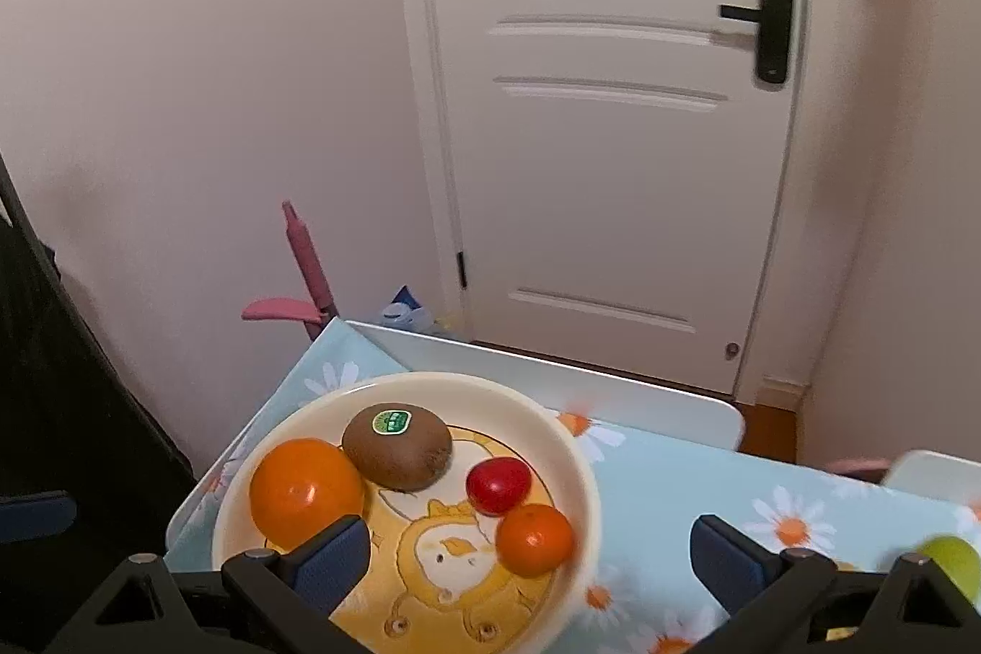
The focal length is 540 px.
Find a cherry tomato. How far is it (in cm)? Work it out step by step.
Location: (498, 485)
Edges: (471, 503), (526, 464)
Size in the image = sqrt((526 - 471)^2 + (503 - 464)^2) = 67 px
Physical size: about 3.5 cm
Depth = focal length * physical size / size in the image = 540 * 3.5 / 67 = 28.2 cm
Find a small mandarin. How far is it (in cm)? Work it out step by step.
Location: (535, 539)
Edges: (498, 557), (569, 522)
Size in the image = sqrt((569 - 498)^2 + (557 - 522)^2) = 79 px
Physical size: about 3.7 cm
Depth = focal length * physical size / size in the image = 540 * 3.7 / 79 = 25.3 cm
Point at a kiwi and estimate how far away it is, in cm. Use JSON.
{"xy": [398, 449], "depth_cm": 27.5}
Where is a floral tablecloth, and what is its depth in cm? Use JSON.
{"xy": [671, 471], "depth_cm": 30.2}
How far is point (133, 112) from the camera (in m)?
0.491
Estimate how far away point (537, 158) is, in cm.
112.0
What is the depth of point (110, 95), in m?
0.446
